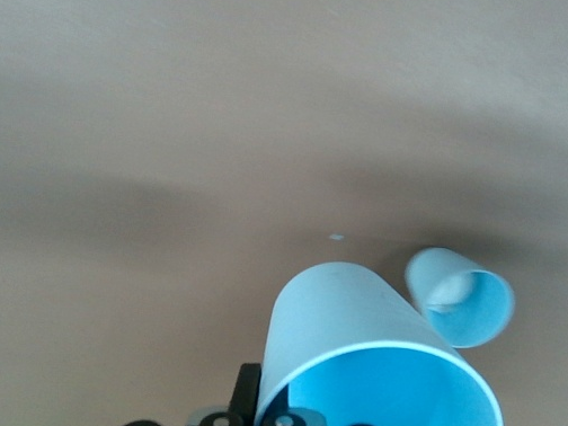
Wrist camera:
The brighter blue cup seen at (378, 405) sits 175 millimeters from the camera.
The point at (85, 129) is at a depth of 389 millimeters.
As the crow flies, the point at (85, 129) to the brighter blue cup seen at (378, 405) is 339 millimeters.
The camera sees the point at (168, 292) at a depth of 437 millimeters.
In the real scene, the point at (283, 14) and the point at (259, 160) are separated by 124 millimeters, point to point.
